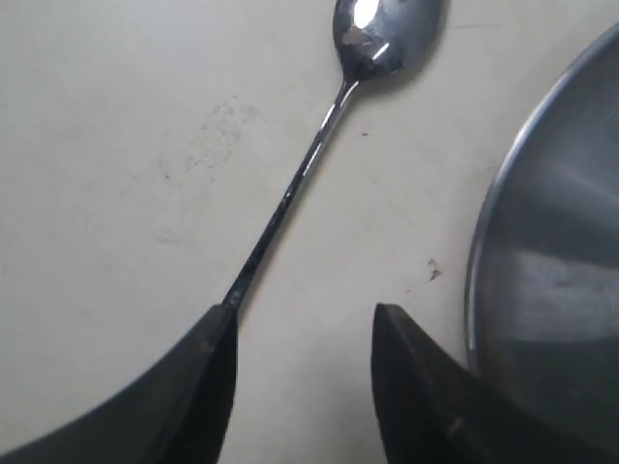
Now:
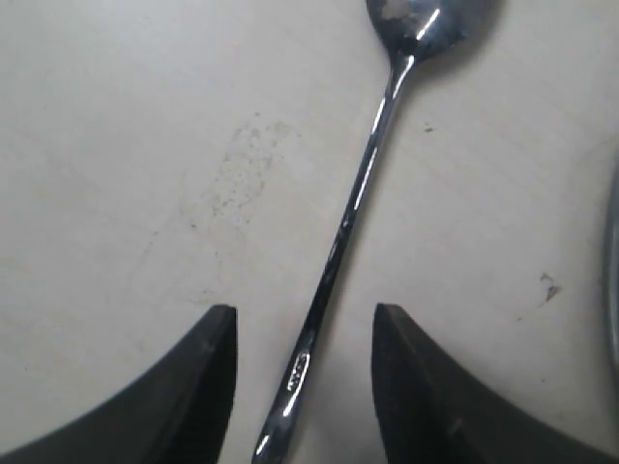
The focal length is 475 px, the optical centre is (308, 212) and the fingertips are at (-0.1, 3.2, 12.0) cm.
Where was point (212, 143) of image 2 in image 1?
[194, 113]
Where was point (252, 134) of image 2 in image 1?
[228, 112]
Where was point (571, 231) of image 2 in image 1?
[456, 230]
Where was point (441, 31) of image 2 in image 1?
[387, 60]
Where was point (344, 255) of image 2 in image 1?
[283, 221]
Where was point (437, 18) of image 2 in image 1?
[386, 50]
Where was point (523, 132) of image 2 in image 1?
[434, 150]
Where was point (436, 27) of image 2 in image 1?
[384, 56]
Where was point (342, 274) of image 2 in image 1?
[278, 236]
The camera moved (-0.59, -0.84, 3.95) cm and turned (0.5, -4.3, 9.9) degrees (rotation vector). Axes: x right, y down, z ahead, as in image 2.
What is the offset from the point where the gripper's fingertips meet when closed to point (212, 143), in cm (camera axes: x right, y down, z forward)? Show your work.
Same point in image 1: (194, 113)
Lens distortion: small
Without the rotation = (194, 113) rotated by (-0.5, 4.3, -9.9) degrees = (216, 137)
Parallax in y = 137 - 143 = -6 px, too small to triangulate
Estimated depth: about 15.0 cm
Right of the camera = (x - centre x) * depth / focal length = (212 - 308) * 15.0 / 475 = -3.0 cm
Down from the camera = (y - centre y) * depth / focal length = (143 - 212) * 15.0 / 475 = -2.2 cm
Offset = (right, down, depth) - fingertips = (-3.0, -2.2, 15.0) - (-0.1, 3.2, 12.0) = (-2.9, -5.4, 3.0) cm
Between the fingers? no
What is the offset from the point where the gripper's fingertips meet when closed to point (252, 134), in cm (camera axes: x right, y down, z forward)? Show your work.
Same point in image 1: (228, 112)
Lens distortion: small
Without the rotation = (228, 112) rotated by (-0.5, 4.3, -9.9) degrees = (249, 129)
Parallax in y = 129 - 134 = -5 px, too small to triangulate
Estimated depth: about 14.9 cm
Right of the camera = (x - centre x) * depth / focal length = (252 - 308) * 14.9 / 475 = -1.8 cm
Down from the camera = (y - centre y) * depth / focal length = (134 - 212) * 14.9 / 475 = -2.4 cm
Offset = (right, down, depth) - fingertips = (-1.8, -2.4, 14.9) - (-0.1, 3.2, 12.0) = (-1.7, -5.6, 2.9) cm
Between the fingers? no
